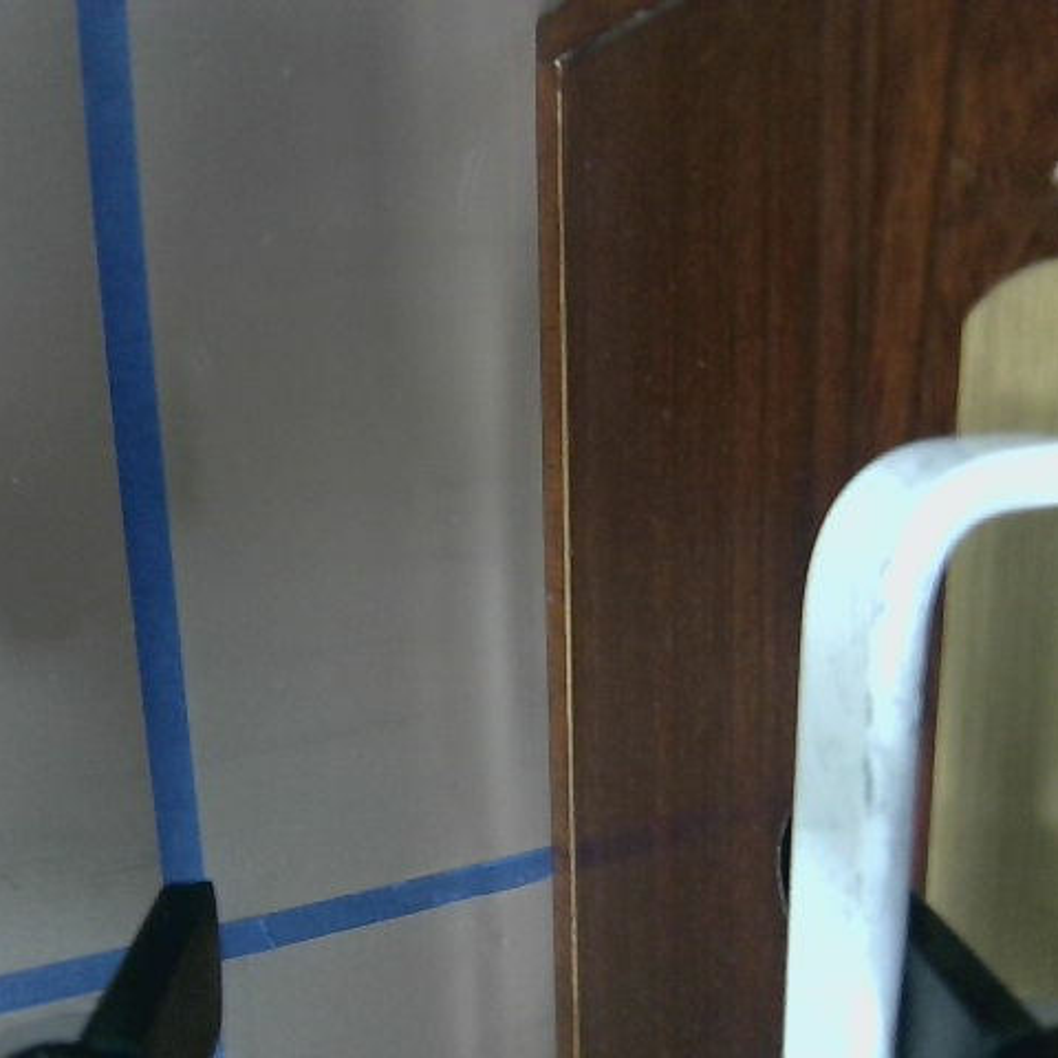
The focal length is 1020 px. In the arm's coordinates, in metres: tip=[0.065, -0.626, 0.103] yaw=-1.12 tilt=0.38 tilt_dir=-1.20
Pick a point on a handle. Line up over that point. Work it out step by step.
Handle: pixel (867, 730)
Going straight down, the gripper lands at: (337, 707)
Error right in the picture ≈ 0.021 m
Error up in the picture ≈ 0.039 m, ignoring height (the point only appears below the landing spot because of the viewpoint)
Picture right, in the arm's axes = (cos(yaw), sin(yaw)) = (cos(-1.12), sin(-1.12)) = (0.436, -0.900)
Picture up, in the arm's axes = (-sin(yaw), cos(yaw)) = (0.900, 0.436)
Move = error right · picture right + error up · picture up = 0.021 · (0.436, -0.900) + 0.039 · (0.900, 0.436) = (0.044, -0.002) m
New position = tip + move = (0.065, -0.626) + (0.044, -0.002) = (0.109, -0.628) m
Distance to move = √(0.044² + (-0.002)²) = 0.044 m
Already lined up (within 0.02 m)? 0.044 ≥ 0.02, so no
